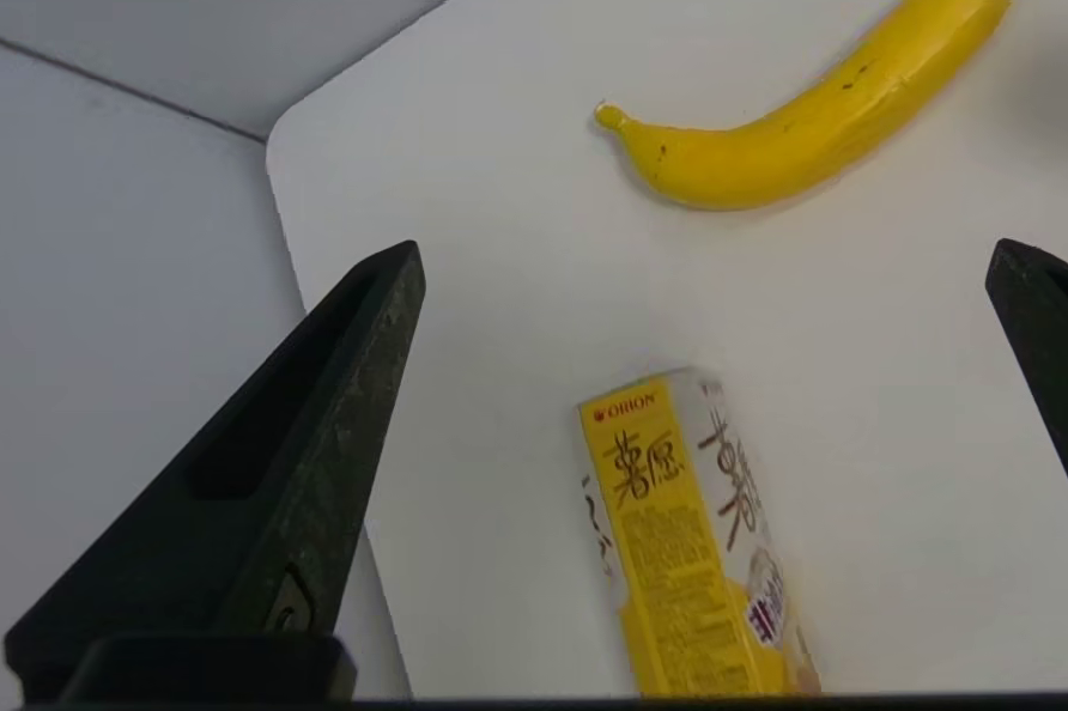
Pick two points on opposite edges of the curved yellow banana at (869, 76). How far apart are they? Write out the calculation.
True size ~ 16.6 cm
Edge pixels: (640, 174), (999, 21)
Size in the image = sqrt((999 - 640)**2 + (174 - 21)**2) = 390 px
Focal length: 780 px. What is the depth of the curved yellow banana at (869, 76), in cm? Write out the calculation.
Depth = focal length * true size / size in the image = 780 * 16.6 / 390 = 33.2 cm
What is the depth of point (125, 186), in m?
0.40
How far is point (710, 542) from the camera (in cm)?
29.0
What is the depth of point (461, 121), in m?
0.45
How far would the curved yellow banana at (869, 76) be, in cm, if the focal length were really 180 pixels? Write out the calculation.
Depth = focal length * true size / size in the image = 180 * 16.6 / 390 = 7.7 cm
